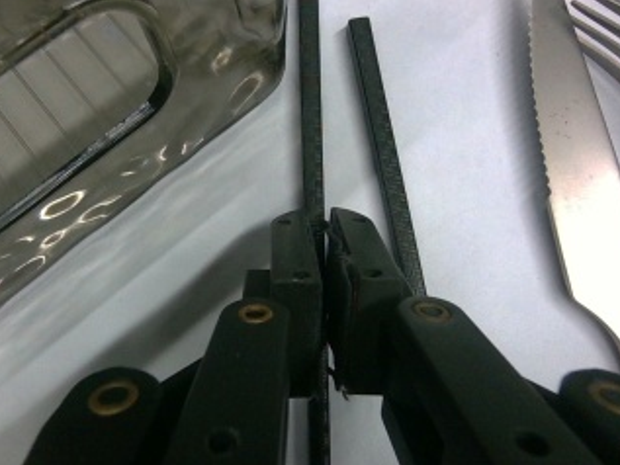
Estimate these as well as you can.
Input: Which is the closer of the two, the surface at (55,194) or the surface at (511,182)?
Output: the surface at (55,194)
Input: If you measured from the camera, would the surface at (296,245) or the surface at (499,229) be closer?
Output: the surface at (296,245)
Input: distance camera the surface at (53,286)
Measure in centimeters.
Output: 10.6cm
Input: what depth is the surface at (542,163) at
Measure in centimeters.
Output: 12.1cm
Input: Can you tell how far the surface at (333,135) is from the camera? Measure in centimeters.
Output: 11.9cm
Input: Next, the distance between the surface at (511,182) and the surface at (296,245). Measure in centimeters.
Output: 6.9cm
